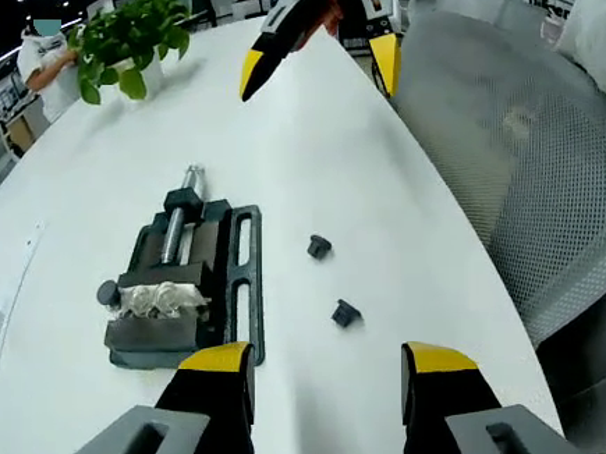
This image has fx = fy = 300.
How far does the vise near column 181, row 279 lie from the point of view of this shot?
18.6 centimetres
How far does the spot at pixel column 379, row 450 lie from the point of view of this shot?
13.3 centimetres
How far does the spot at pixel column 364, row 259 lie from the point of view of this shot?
22.9 centimetres
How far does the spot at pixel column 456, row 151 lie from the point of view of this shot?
28.7 centimetres
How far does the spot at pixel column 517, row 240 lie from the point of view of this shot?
20.5 centimetres
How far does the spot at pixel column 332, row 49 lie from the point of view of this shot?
65.5 centimetres
